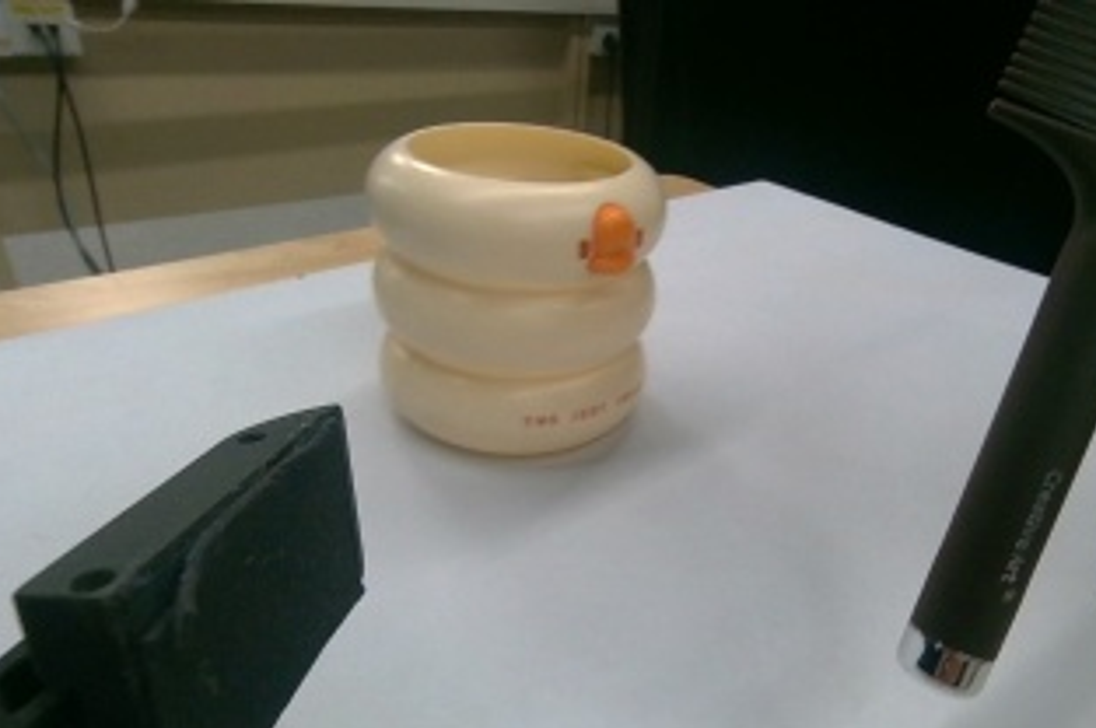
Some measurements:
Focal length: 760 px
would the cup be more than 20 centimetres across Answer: No.
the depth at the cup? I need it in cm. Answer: 22.8 centimetres.
